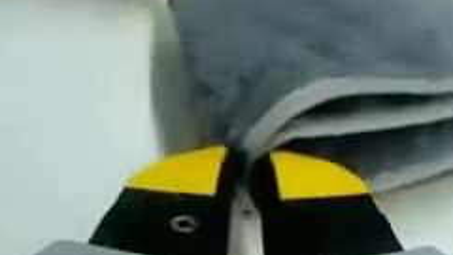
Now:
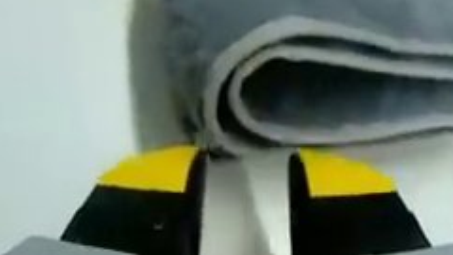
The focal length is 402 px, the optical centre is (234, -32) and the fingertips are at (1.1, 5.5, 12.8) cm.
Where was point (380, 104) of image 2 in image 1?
[415, 146]
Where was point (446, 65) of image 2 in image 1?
out of view
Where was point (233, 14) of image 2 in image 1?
[257, 61]
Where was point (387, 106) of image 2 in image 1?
[422, 147]
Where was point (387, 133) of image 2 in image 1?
[424, 174]
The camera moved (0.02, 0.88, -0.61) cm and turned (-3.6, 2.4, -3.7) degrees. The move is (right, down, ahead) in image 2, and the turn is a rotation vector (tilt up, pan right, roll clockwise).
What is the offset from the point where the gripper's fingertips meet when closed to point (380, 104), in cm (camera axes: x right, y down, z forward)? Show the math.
Match in image 1: (415, 146)
Lens distortion: too large to triangulate
Depth by eye: about 16.8 cm
Right of the camera: about 6.7 cm
Down from the camera: about 6.3 cm
From the fingertips = (right, down, depth) - fingertips = (6.7, 6.3, 16.8) - (1.1, 5.5, 12.8) = (5.6, 0.8, 4.0) cm
Between the fingers? no
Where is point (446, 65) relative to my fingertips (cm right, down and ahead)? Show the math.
Match in image 1: out of view, so can't triangulate
Depth by eye: about 15.1 cm
Right of the camera: about 9.0 cm
Down from the camera: about 4.1 cm
From the fingertips = (right, down, depth) - fingertips = (9.0, 4.1, 15.1) - (1.1, 5.5, 12.8) = (7.9, -1.4, 2.3) cm
Between the fingers? no
